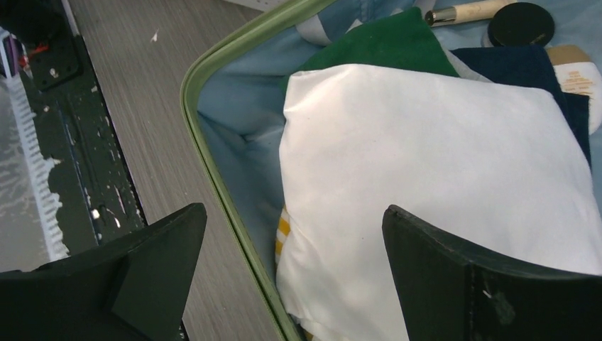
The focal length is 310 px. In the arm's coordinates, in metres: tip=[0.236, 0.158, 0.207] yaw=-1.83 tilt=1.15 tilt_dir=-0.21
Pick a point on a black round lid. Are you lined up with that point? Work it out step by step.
Black round lid: pixel (521, 25)
Where the gripper would land if it went straight down: (305, 229)
Offset right in the picture ≈ 0.230 m
Offset up in the picture ≈ 0.220 m
Picture right, in the arm's axes = (cos(yaw), sin(yaw)) = (cos(-1.83), sin(-1.83)) = (-0.256, -0.967)
Picture up, in the arm's axes = (-sin(yaw), cos(yaw)) = (0.967, -0.256)
Move = offset right × picture right + offset up × picture up = 0.230 × (-0.256, -0.967) + 0.220 × (0.967, -0.256) = (0.154, -0.279) m
New position = tip + move = (0.236, 0.158) + (0.154, -0.279) = (0.390, -0.121) m
Length of the move = √(0.154² + (-0.279)²) = 0.319 m
Lined up (within 0.02 m)? 0.319 ≥ 0.02, so no
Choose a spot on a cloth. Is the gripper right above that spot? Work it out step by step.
Cloth: pixel (519, 67)
Where the gripper would land if it went straight down: (305, 229)
Offset right in the picture ≈ 0.202 m
Offset up in the picture ≈ 0.153 m
Picture right, in the arm's axes = (cos(yaw), sin(yaw)) = (cos(-1.83), sin(-1.83)) = (-0.256, -0.967)
Picture up, in the arm's axes = (-sin(yaw), cos(yaw)) = (0.967, -0.256)
Move = offset right × picture right + offset up × picture up = 0.202 × (-0.256, -0.967) + 0.153 × (0.967, -0.256) = (0.096, -0.235) m
New position = tip + move = (0.236, 0.158) + (0.096, -0.235) = (0.332, -0.077) m
Length of the move = √(0.096² + (-0.235)²) = 0.254 m
Lined up (within 0.02 m)? 0.254 ≥ 0.02, so no
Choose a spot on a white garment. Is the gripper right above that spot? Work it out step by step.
White garment: pixel (450, 147)
Where the gripper would land if it went straight down: (305, 229)
Offset right in the picture ≈ 0.106 m
Offset up in the picture ≈ 0.055 m
Picture right, in the arm's axes = (cos(yaw), sin(yaw)) = (cos(-1.83), sin(-1.83)) = (-0.256, -0.967)
Picture up, in the arm's axes = (-sin(yaw), cos(yaw)) = (0.967, -0.256)
Move = offset right × picture right + offset up × picture up = 0.106 × (-0.256, -0.967) + 0.055 × (0.967, -0.256) = (0.026, -0.117) m
New position = tip + move = (0.236, 0.158) + (0.026, -0.117) = (0.262, 0.041) m
Length of the move = √(0.026² + (-0.117)²) = 0.120 m
Lined up (within 0.02 m)? 0.120 ≥ 0.02, so no
